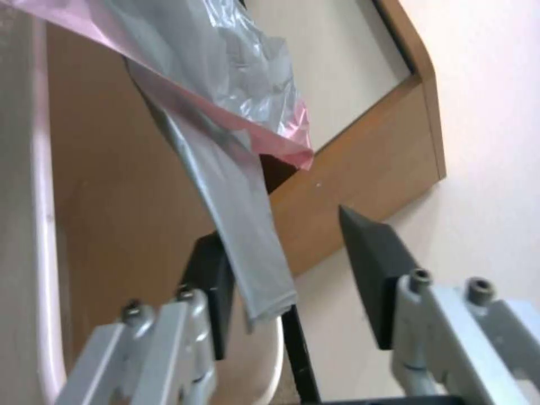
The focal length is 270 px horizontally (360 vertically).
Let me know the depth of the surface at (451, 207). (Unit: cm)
51.6 cm

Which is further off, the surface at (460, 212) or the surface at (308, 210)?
the surface at (460, 212)

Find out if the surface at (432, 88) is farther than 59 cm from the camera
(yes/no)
no

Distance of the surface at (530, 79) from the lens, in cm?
47.4 cm

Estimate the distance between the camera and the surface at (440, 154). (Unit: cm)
42.4 cm

